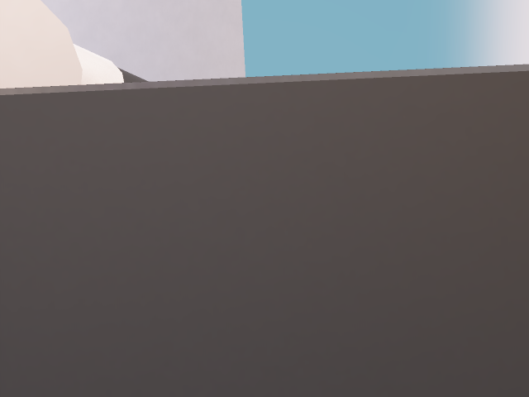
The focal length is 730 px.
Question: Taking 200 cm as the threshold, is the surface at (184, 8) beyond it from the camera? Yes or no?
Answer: Yes.

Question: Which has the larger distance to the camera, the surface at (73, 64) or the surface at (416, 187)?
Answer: Measured from the camera, the farther of the surface at (73, 64) and the surface at (416, 187) is the surface at (73, 64).

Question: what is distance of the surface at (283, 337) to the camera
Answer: The distance from the camera to the surface at (283, 337) is 27.6 cm.

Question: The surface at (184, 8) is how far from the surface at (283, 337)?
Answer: The estimated distance from the surface at (184, 8) to the surface at (283, 337) is 550.2 cm.

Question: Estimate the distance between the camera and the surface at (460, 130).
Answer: The camera depth at the surface at (460, 130) is 25.2 cm.

